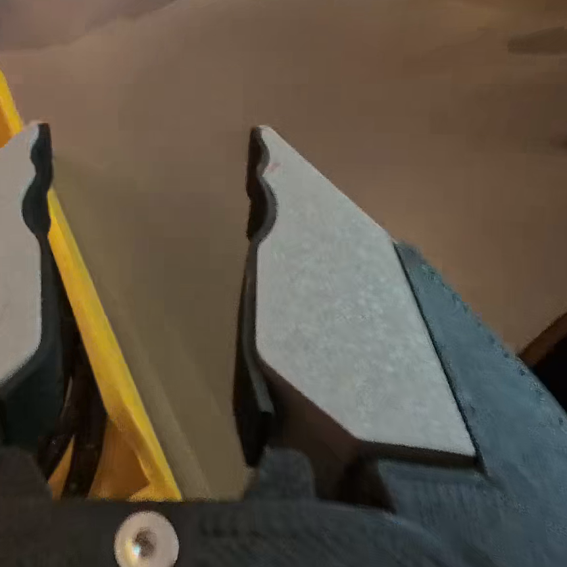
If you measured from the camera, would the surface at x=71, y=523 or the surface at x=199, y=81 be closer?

the surface at x=71, y=523

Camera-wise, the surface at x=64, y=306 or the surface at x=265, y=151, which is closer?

the surface at x=265, y=151

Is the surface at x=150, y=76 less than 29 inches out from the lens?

yes

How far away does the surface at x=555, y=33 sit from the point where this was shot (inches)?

approximately 12.6 inches

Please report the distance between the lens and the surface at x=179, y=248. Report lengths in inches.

approximately 10.9 inches

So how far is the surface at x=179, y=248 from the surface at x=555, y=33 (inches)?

approximately 9.6 inches

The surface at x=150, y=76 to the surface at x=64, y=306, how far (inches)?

approximately 9.0 inches

